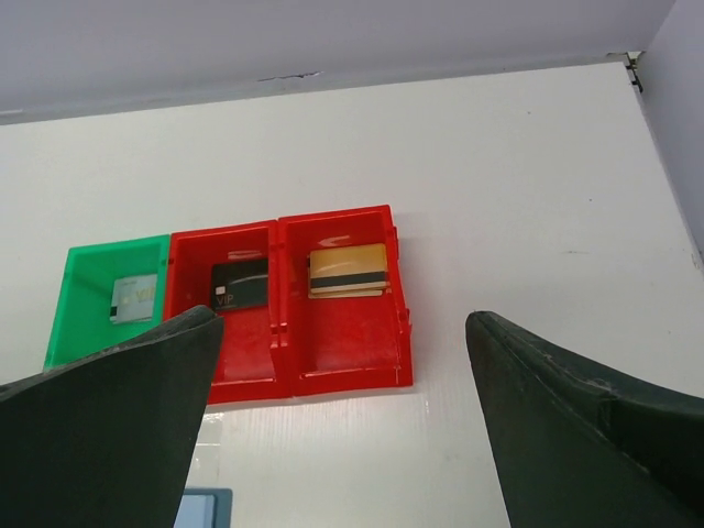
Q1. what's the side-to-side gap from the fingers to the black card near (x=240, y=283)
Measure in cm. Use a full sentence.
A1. Relative to the jaws, the side-to-side position of the black card near (x=240, y=283) is 12.7 cm left.

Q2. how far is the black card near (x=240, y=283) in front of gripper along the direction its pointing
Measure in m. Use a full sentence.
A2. For the fingertips to be even with the black card near (x=240, y=283), the arm must advance 0.227 m.

